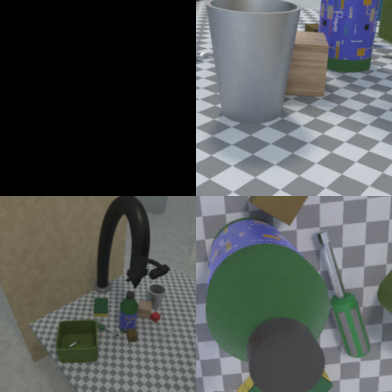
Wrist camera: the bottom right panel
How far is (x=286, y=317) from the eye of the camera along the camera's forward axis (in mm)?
145

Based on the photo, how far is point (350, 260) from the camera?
0.314m

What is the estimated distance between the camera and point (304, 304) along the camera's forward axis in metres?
0.156

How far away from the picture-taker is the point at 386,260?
0.322m
